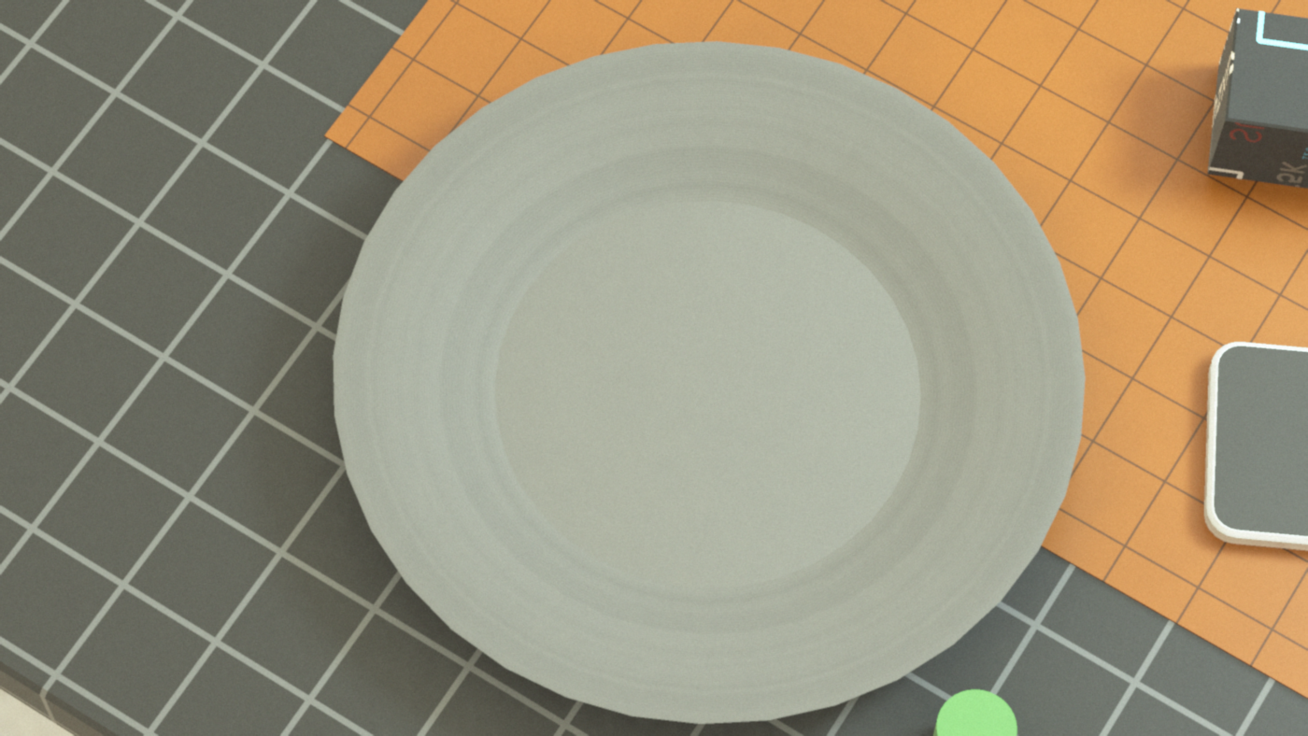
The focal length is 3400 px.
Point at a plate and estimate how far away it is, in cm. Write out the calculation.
Pixel: (708, 382)
Edge pixels: (335, 343), (1081, 421)
Size in the image = √((1081 − 335)² + (421 − 343)²) = 750 px
Actual size ≈ 23.9 cm
Depth = focal length × actual size / size in the image = 3400 × 23.9 / 750 = 108.3 cm
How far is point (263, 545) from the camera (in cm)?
108.4
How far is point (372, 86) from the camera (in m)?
1.154
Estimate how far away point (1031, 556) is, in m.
1.060
